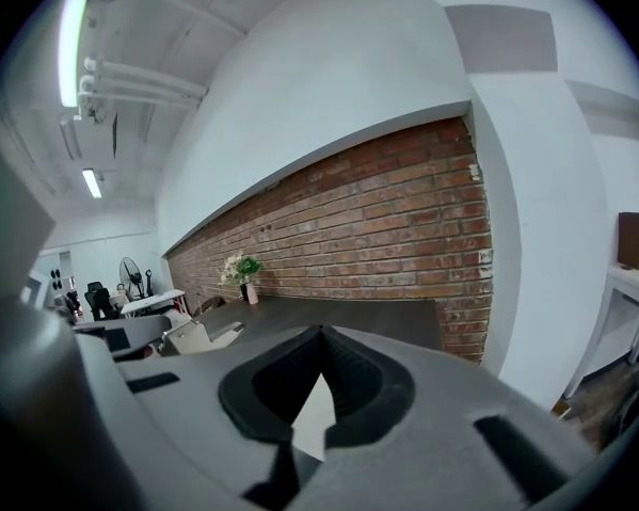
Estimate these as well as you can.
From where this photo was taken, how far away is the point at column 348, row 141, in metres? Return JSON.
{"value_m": 0.526}

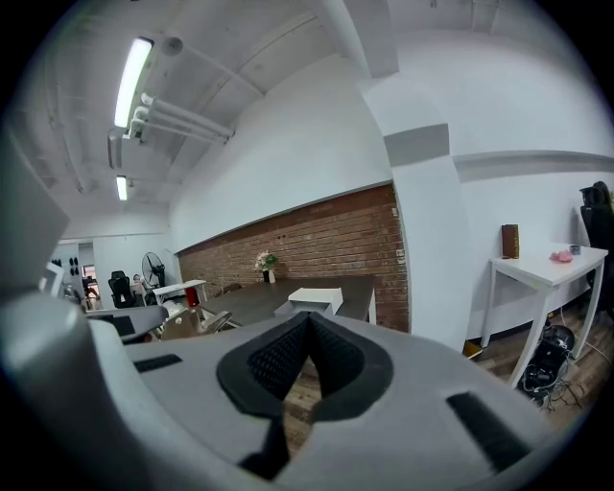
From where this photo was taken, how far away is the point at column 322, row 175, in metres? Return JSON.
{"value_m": 1.093}

